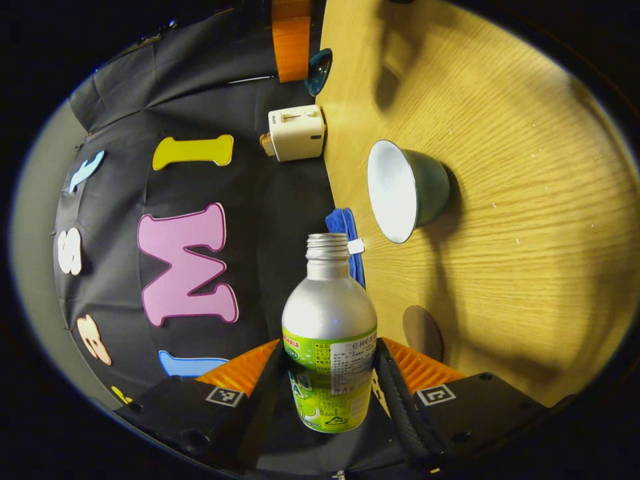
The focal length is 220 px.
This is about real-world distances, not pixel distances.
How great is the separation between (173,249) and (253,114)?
61.6cm

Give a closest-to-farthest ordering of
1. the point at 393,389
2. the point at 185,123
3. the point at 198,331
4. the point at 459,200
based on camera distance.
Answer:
1. the point at 393,389
2. the point at 459,200
3. the point at 198,331
4. the point at 185,123

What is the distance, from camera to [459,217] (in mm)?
148

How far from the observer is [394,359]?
0.340ft

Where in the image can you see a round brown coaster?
(423, 333)

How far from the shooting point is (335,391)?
0.103 metres

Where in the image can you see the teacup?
[403, 190]

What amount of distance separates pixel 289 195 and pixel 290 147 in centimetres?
17.4

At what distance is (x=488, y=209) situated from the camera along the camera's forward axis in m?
0.113

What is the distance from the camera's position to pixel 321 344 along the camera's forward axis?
0.103m

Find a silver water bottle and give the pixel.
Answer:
[329, 320]

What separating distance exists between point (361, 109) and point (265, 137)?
0.451 m

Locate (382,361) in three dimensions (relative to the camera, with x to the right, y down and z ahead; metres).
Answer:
(0.037, 0.084, 0.107)

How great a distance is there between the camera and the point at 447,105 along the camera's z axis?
0.376ft

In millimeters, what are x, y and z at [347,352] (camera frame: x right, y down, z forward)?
(15, 72, 104)

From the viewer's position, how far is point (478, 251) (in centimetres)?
13.1

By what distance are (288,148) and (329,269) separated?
24.01 inches

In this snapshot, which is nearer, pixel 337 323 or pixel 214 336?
pixel 337 323

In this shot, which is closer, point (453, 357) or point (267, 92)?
point (453, 357)

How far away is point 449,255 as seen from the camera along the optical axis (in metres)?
0.170
